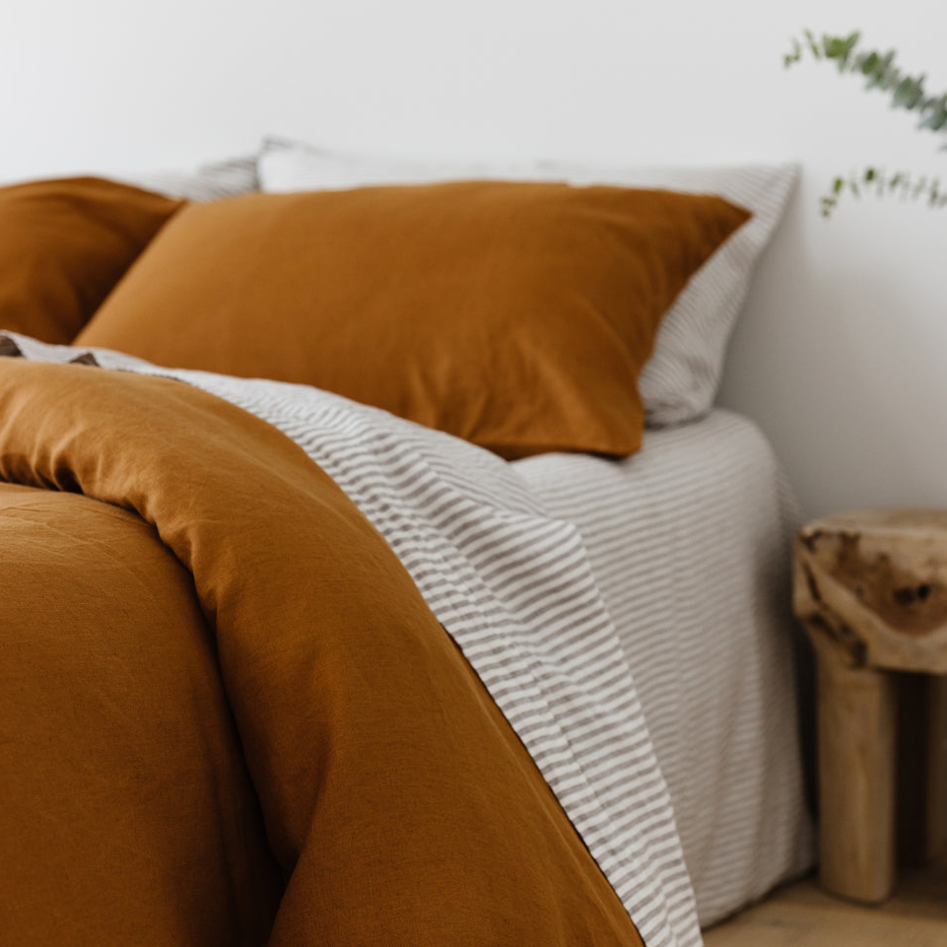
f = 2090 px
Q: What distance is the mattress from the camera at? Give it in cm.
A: 209cm
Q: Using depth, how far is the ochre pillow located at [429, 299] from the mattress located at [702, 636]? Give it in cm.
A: 44cm
